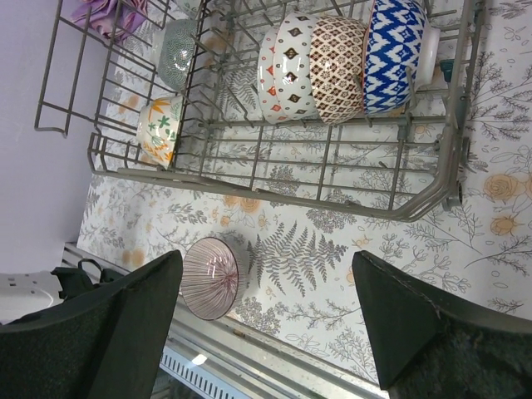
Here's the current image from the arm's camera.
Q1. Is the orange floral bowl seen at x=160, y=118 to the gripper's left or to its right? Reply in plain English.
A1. Aligning the TCP with the orange floral bowl seen at x=160, y=118 requires a shift to the left.

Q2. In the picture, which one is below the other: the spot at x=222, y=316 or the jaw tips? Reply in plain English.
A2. In the picture, the spot at x=222, y=316 is below the jaw tips.

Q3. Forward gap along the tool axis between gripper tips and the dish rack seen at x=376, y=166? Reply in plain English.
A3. Ignoring sideways offset, the dish rack is ahead of the fingertips along the approach axis by 0.188 metres.

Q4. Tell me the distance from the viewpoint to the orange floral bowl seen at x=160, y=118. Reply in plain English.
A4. The distance between the lens and the orange floral bowl seen at x=160, y=118 is 0.473 metres.

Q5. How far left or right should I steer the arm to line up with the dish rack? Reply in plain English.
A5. Laterally, the dish rack lies away from the gripper tips by 0.122 metres right.

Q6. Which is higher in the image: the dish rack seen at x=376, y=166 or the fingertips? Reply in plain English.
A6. In the image, the dish rack seen at x=376, y=166 appears higher than the fingertips.

